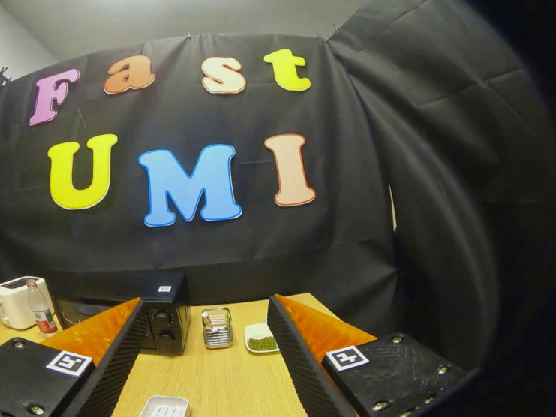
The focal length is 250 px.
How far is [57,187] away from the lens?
0.62 metres

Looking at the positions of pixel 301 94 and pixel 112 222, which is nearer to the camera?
pixel 112 222

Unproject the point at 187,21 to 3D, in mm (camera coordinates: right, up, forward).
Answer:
(-624, 1954, 1458)

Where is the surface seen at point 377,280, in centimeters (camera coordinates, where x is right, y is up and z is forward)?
(42.0, -31.9, 88.3)

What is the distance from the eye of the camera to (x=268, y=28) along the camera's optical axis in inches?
39.84

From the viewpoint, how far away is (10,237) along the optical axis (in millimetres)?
524

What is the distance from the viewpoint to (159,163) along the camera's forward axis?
2.474 ft

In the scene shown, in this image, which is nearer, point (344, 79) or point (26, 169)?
point (26, 169)

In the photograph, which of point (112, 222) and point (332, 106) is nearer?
point (112, 222)

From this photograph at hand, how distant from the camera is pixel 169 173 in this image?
762mm

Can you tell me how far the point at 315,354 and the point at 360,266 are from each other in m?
0.89

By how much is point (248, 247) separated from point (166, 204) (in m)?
0.33

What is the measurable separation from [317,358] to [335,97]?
1.10 m

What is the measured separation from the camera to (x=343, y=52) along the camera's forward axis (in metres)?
0.96

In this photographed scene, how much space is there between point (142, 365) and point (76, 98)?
1168mm

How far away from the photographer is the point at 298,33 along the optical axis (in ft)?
3.42

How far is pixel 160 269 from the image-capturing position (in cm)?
74.3

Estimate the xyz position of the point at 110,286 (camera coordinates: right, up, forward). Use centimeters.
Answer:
(-39.5, -23.2, 46.0)

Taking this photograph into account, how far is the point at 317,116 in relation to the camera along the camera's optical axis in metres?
0.94

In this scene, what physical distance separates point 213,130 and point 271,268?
60.6 cm

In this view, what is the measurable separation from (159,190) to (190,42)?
852mm
